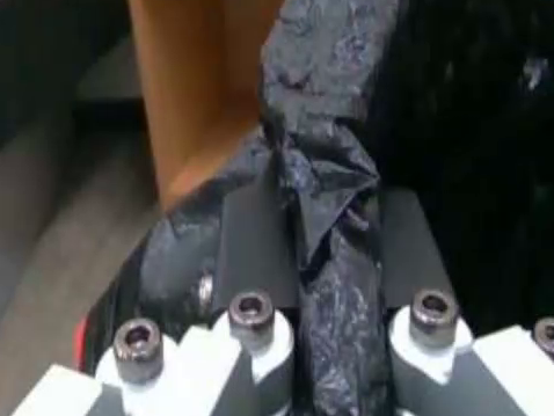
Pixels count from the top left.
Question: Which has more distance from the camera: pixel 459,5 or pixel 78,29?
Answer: Pixel 78,29

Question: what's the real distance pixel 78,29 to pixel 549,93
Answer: 23.9 in

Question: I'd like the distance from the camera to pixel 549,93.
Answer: 7.5 in

